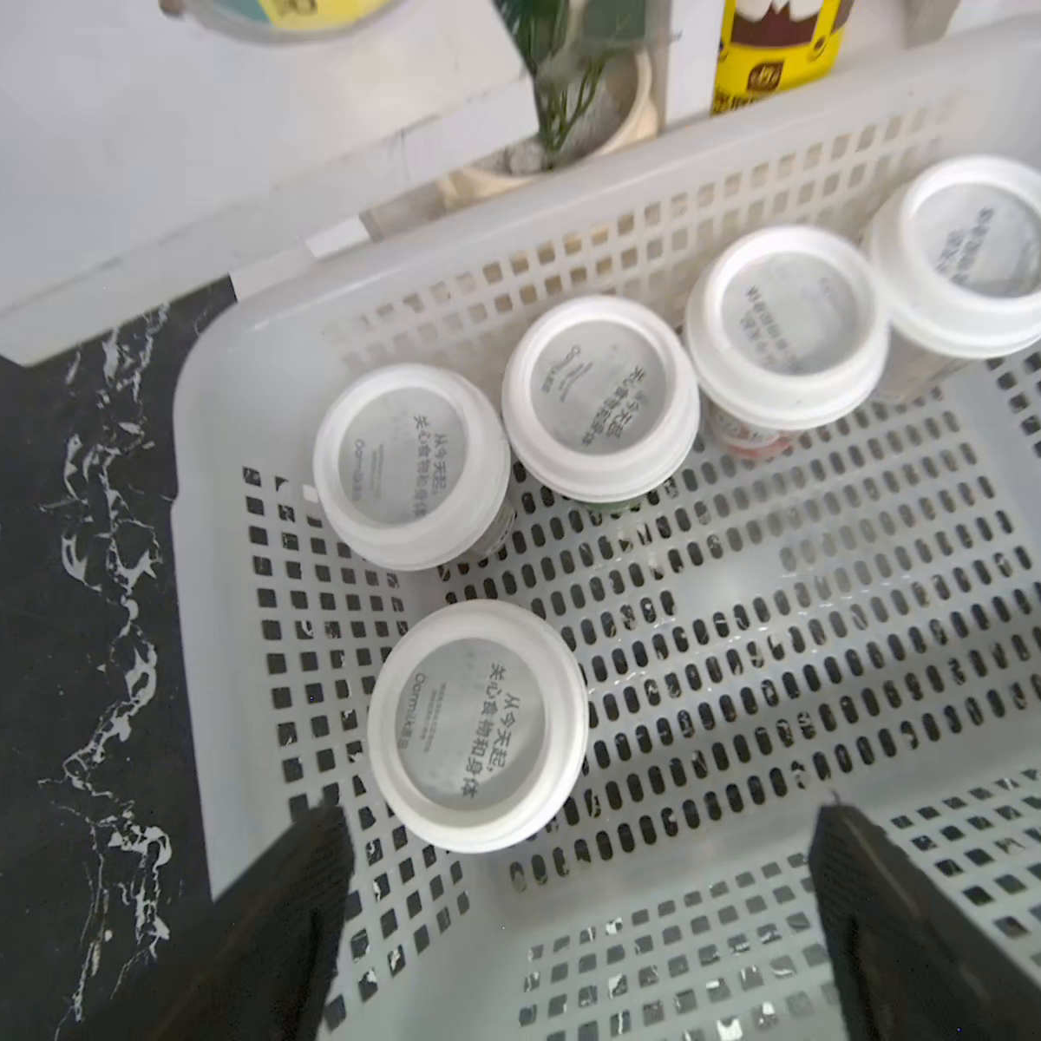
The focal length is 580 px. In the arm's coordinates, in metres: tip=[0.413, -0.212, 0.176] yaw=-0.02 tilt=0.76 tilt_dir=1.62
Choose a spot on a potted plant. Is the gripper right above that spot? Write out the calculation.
Potted plant: at (576, 37)
Spot straight below the gripper: (611, 750)
Error right in the image ≈ -0.006 m
Error up in the image ≈ 0.235 m
Image right, in the arm's axes = (cos(yaw), sin(yaw)) = (cos(-0.02), sin(-0.02)) = (1.000, -0.020)
Image up, in the arm's axes = (-sin(yaw), cos(yaw)) = (0.020, 1.000)
Move = error right × image right + error up × image up = -0.006 × (1.000, -0.020) + 0.235 × (0.020, 1.000) = (-0.001, 0.235) m
New position = tip + move = (0.413, -0.212) + (-0.001, 0.235) = (0.412, 0.023) m
Length of the move = √((-0.001)² + 0.235²) = 0.235 m
Lined up (within 0.02 m)? 0.235 ≥ 0.02, so no
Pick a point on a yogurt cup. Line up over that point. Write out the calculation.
Yogurt cup: at (477, 721)
Spot straight below the gripper: (611, 750)
Error right in the image ≈ -0.038 m
Error up in the image ≈ 0.014 m
Image right, in the arm's axes = (cos(yaw), sin(yaw)) = (cos(-0.02), sin(-0.02)) = (1.000, -0.020)
Image up, in the arm's axes = (-sin(yaw), cos(yaw)) = (0.020, 1.000)
Move = error right × image right + error up × image up = -0.038 × (1.000, -0.020) + 0.014 × (0.020, 1.000) = (-0.038, 0.015) m
New position = tip + move = (0.413, -0.212) + (-0.038, 0.015) = (0.375, -0.197) m
Length of the move = √((-0.038)² + 0.015²) = 0.041 m
Lined up before the move (within 0.02 m)? 0.041 ≥ 0.02, so no
